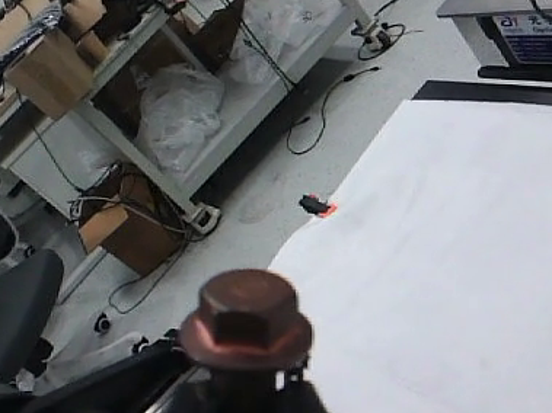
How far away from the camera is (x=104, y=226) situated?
105.43 inches

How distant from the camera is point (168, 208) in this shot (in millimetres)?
2816

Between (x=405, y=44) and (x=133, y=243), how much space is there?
1303mm

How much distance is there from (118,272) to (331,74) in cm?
123.6

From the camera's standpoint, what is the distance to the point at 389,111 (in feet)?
8.292

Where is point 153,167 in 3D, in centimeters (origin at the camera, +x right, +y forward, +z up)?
(-46.3, 268.2, 14.6)

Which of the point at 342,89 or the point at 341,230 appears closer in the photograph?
the point at 341,230

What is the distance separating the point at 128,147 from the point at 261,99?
558mm

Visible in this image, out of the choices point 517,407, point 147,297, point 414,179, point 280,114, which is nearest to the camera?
point 517,407

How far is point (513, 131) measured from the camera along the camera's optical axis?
2.302ft

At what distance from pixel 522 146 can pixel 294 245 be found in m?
0.258

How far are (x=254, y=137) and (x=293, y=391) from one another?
3003 millimetres

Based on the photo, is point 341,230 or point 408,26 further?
point 408,26

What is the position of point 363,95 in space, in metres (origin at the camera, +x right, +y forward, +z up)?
(0.329, 2.723, 0.421)

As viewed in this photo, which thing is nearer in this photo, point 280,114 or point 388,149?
point 388,149

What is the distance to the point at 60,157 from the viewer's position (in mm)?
3050

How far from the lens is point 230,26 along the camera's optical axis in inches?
127.23

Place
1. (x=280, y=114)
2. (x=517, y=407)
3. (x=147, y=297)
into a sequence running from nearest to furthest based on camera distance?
(x=517, y=407)
(x=147, y=297)
(x=280, y=114)

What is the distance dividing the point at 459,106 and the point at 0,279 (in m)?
2.135

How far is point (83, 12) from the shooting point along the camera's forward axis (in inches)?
100.18

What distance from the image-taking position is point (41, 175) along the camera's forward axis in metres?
3.044

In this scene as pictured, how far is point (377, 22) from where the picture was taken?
9.936 feet

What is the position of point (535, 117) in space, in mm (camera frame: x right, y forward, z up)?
(246, 697, 85)
